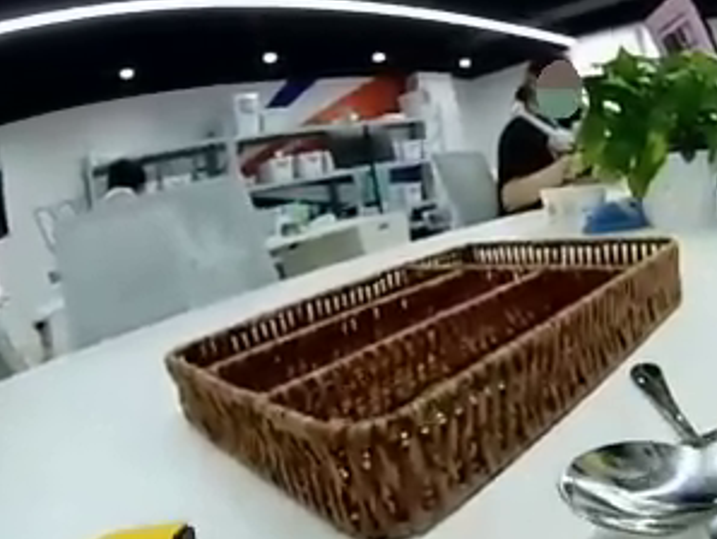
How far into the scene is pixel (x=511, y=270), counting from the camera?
roughly 394 mm
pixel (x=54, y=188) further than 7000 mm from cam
nope
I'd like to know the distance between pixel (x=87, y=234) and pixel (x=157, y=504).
roughly 841 mm
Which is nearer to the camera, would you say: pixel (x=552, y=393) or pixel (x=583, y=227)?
pixel (x=552, y=393)
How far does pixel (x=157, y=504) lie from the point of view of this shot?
roughly 239 mm
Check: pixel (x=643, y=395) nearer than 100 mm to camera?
nope
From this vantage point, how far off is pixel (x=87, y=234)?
roughly 927 mm
